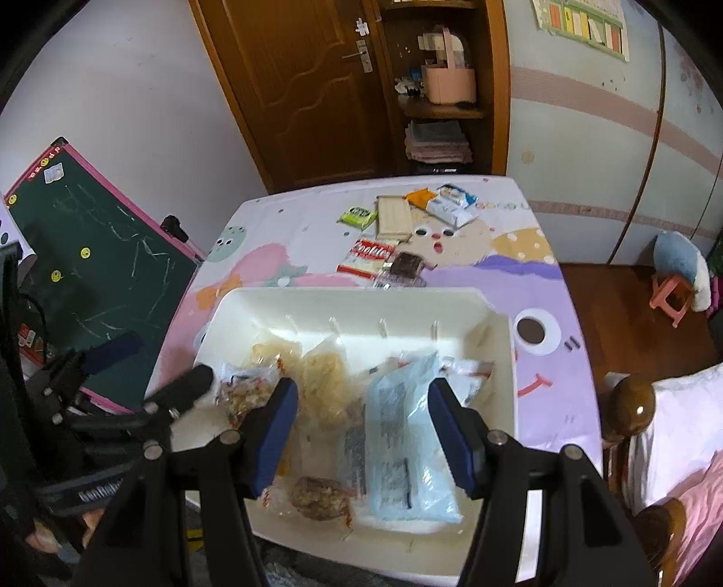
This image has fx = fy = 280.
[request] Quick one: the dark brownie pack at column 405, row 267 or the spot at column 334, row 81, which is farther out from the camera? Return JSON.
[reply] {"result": "spot at column 334, row 81"}
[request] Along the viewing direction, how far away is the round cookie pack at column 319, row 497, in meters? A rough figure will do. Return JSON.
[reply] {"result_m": 0.20}
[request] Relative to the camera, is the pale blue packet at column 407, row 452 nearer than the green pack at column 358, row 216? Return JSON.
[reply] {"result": true}
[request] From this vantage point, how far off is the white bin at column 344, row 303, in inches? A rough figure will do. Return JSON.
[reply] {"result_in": 12}
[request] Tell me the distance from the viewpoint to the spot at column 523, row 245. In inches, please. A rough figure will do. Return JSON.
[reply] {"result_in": 15}
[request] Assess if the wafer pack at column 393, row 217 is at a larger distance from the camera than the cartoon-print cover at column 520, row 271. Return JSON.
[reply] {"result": true}
